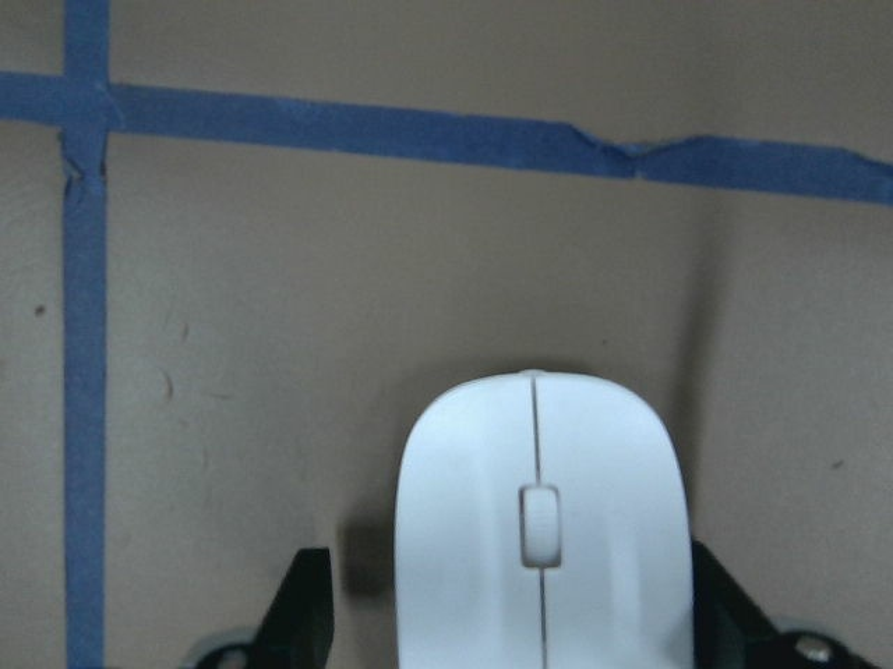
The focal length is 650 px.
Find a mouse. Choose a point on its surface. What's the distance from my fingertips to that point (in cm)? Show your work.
Where the fingertips would meet: pixel (497, 567), depth ≈ 16.0 cm
Mouse: pixel (544, 540), depth ≈ 12.4 cm
Ahead = object depth - fingertip depth = 12.4 - 16.0 = -3.6 cm
Right of the fingertips ≈ 0.6 cm
Down from the fingertips ≈ -1.8 cm
Total distance = √(ahead² + right² + down²) = √((-3.6)² + 0.6² + (-1.8)²) = 4.1 cm
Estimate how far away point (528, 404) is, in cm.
12.7
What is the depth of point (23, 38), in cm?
13.7
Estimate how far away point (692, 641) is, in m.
0.129
